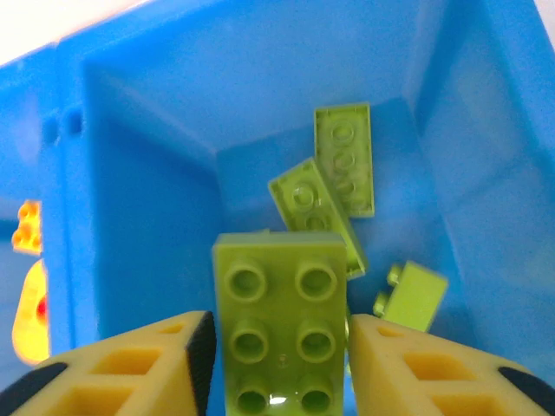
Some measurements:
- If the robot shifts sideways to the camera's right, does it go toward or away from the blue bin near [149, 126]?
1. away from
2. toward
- 1
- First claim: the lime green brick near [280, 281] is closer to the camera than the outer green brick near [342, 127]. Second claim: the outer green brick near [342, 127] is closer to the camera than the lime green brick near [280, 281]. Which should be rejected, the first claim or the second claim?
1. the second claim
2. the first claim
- 1
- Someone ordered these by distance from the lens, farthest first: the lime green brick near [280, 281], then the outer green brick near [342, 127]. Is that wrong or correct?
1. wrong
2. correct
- 1
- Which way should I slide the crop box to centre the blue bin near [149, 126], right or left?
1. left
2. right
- 1
